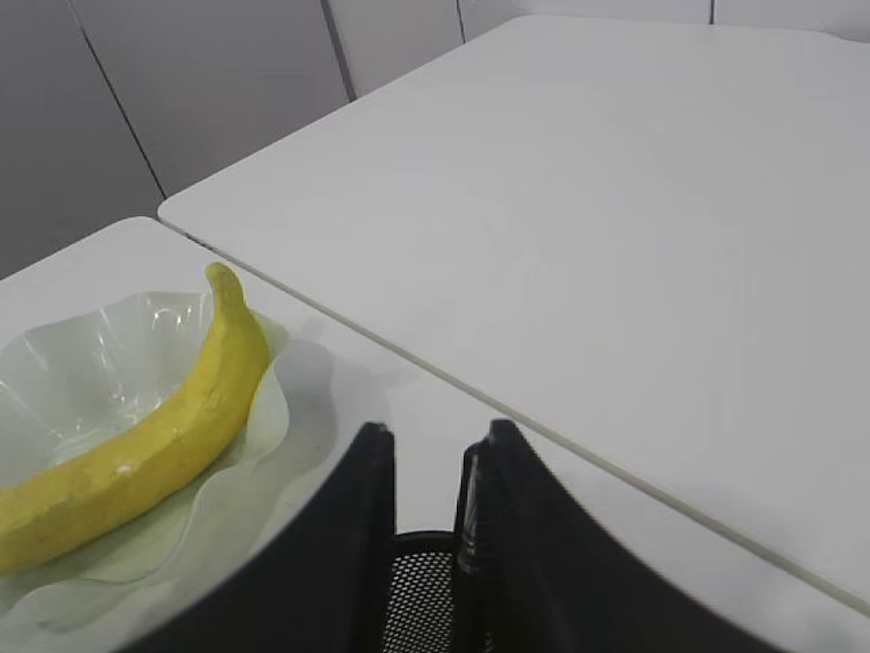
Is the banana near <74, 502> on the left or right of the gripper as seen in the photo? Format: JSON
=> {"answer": "left"}
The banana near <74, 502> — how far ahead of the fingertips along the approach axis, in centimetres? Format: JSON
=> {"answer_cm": 16.0}
